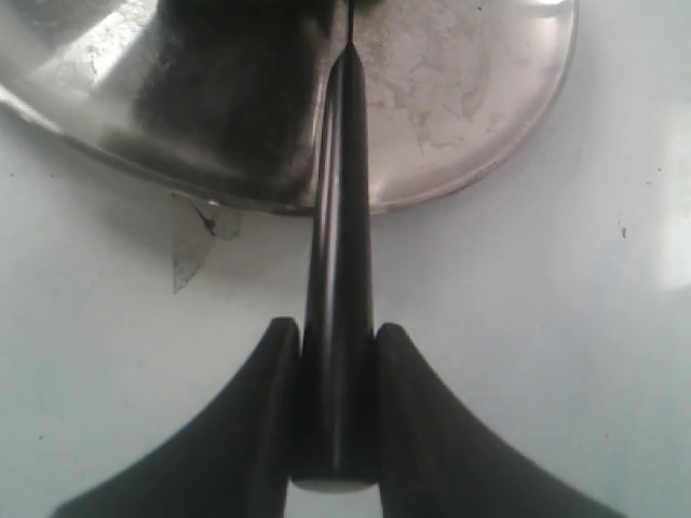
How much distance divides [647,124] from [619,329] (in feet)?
0.327

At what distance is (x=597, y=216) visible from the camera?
22.0cm

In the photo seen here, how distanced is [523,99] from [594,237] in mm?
63

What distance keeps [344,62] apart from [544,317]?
11.7cm

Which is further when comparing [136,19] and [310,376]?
[136,19]

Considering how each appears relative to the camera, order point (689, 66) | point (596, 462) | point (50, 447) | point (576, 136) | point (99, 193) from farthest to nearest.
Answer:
1. point (689, 66)
2. point (576, 136)
3. point (596, 462)
4. point (99, 193)
5. point (50, 447)

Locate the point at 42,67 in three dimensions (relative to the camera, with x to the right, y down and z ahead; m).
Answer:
(-0.090, -0.050, 0.160)

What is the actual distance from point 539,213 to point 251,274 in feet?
0.382

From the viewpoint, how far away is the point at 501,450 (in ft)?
0.225

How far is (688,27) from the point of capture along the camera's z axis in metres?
0.274

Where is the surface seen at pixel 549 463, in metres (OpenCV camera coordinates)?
(0.069, 0.076, 0.181)

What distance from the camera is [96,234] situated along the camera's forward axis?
157 millimetres

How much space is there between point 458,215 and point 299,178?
0.062 m

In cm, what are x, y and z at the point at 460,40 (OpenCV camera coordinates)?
(4.7, -8.0, 21.8)

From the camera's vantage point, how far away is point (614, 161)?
23.1 cm

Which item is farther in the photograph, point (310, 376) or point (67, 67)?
point (67, 67)

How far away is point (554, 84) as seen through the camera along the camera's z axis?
8.94 inches

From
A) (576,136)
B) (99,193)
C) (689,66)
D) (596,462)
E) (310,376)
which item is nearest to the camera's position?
(310,376)

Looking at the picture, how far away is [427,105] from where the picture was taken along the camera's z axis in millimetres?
204

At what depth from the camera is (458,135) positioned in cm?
20.4

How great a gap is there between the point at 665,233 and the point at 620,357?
2.46 inches

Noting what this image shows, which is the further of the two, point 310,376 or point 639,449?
point 639,449

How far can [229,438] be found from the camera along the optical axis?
0.230 ft
